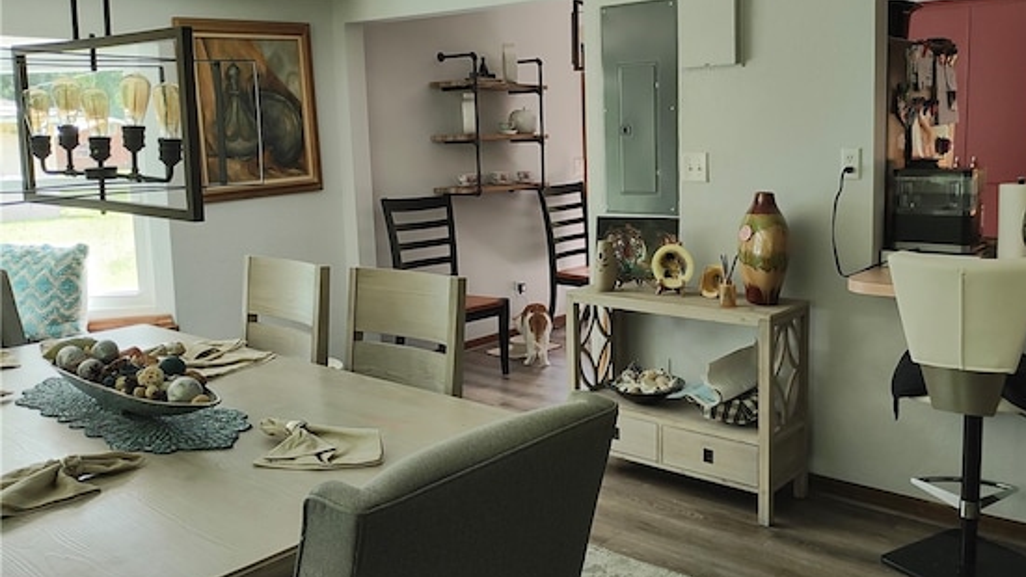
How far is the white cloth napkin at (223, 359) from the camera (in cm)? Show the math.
Opposite edges: (183, 357), (275, 356)
Real size ≈ 24.8 cm
Size in pixels = sqrt((275 - 183)^2 + (357 - 356)^2) = 92 px
Focal length ≈ 940 px
Distance from the camera = focal length * real size / size in pixels = 940 * 24.8 / 92 = 253.4 cm
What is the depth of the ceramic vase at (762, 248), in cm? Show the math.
Opposite edges: (763, 190), (762, 305)
Real size ≈ 40.1 cm
Size in pixels = sqrt((763 - 762)^2 + (305 - 190)^2) = 115 px
Distance from the camera = focal length * real size / size in pixels = 940 * 40.1 / 115 = 327.8 cm
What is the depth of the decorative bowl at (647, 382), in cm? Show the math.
Opposite edges: (613, 378), (681, 388)
Real size ≈ 26.2 cm
Size in pixels = sqrt((681 - 613)^2 + (388 - 378)^2) = 69 px
Distance from the camera = focal length * real size / size in pixels = 940 * 26.2 / 69 = 356.9 cm
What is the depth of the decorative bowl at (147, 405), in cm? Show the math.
Opposite edges: (64, 380), (220, 402)
Real size ≈ 31.5 cm
Size in pixels = sqrt((220 - 64)^2 + (402 - 380)^2) = 158 px
Distance from the camera = focal length * real size / size in pixels = 940 * 31.5 / 158 = 187.4 cm
